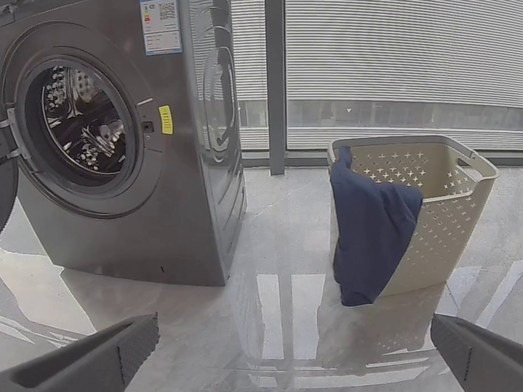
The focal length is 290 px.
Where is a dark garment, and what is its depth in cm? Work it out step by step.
Pixel: (374, 214)
Endpoints: (338, 227), (415, 224)
Size in pixels = √((415 − 338)² + (227 − 224)²) = 77 px
Real size ≈ 14.4 cm
Distance from the camera = focal length × real size / size in pixels = 290 × 14.4 / 77 = 54.2 cm
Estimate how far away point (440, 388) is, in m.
0.493
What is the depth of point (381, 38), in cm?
116.9
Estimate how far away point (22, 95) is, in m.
0.503
